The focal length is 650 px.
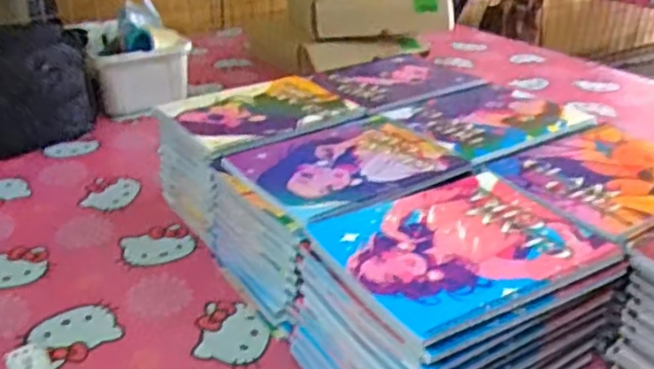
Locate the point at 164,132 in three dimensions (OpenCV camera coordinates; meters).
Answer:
(-0.188, -0.060, 0.745)

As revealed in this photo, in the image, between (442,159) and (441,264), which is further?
(442,159)

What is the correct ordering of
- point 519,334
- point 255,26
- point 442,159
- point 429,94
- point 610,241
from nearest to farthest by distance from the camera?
point 519,334, point 610,241, point 442,159, point 429,94, point 255,26

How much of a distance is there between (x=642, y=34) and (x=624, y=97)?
5.637 feet

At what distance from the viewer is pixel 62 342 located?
22.63 inches

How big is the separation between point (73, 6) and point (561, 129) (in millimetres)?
1076

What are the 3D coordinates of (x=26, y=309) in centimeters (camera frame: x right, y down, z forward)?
(-28.4, 11.8, 61.0)

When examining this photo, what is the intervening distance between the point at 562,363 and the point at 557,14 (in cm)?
199.6

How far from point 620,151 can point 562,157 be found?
6.9cm

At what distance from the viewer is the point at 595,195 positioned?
22.69 inches

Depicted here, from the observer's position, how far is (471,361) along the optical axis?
0.44m

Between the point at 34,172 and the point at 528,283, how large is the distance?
67.6 cm

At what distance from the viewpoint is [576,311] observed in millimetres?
504

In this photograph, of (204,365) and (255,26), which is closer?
(204,365)

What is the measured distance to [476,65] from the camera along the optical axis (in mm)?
1334

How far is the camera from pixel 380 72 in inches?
34.73

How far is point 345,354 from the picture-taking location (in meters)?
0.49

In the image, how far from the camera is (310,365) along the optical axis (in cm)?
52.6

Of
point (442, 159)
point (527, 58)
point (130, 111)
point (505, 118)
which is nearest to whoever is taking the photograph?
point (442, 159)

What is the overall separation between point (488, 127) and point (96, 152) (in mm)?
557

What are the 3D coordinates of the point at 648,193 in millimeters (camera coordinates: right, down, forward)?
(282, 8, 574)

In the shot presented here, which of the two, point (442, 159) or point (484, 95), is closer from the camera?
point (442, 159)

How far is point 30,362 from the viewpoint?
55.0 cm
